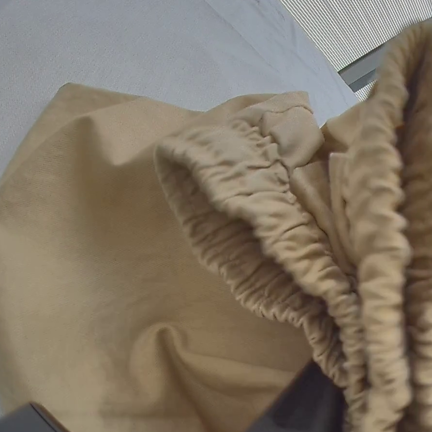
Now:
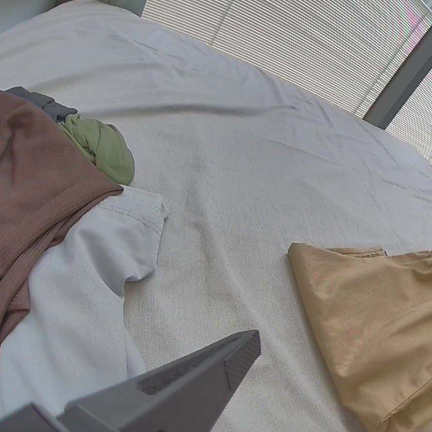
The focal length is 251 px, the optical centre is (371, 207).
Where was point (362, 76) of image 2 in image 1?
[353, 26]
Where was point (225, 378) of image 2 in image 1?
on the gripper
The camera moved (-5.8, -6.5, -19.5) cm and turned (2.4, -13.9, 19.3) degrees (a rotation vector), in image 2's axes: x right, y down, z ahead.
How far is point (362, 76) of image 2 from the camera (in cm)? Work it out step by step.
Match in image 1: (353, 26)
Lens distortion: too large to triangulate
Depth by eye ≈ 130.8 cm
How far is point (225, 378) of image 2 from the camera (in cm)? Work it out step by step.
Match in image 1: it moves with the camera, so can't triangulate
Depth by eye ≈ 6.4 cm
